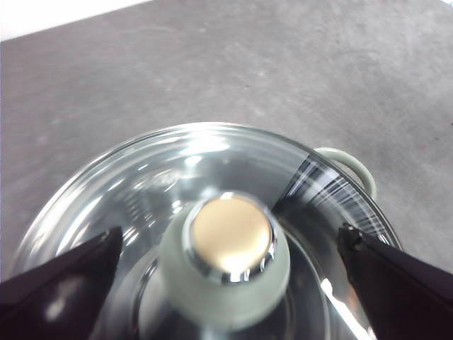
Of the handle and the lid @ (168, 176), the one the claw is nearest to is the lid.
